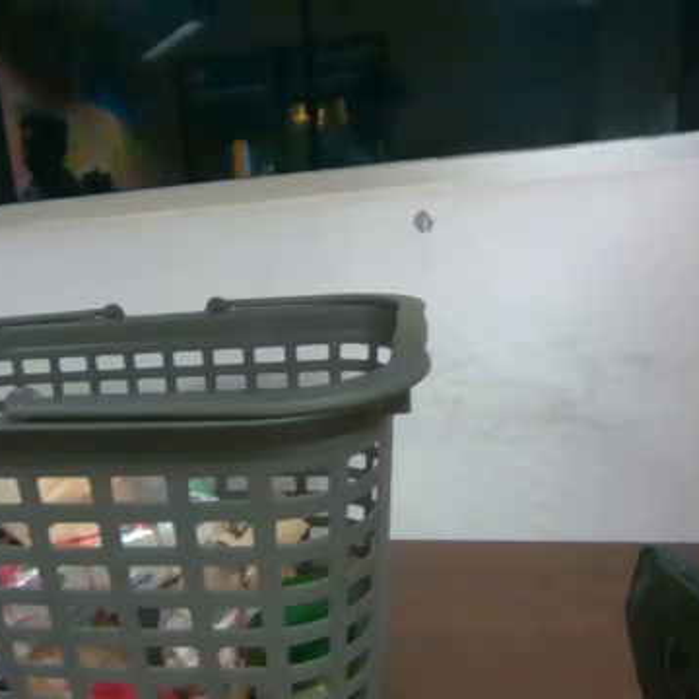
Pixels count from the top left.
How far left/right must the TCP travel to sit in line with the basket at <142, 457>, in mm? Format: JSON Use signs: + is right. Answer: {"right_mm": -70}
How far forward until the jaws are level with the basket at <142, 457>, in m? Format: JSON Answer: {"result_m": 0.149}
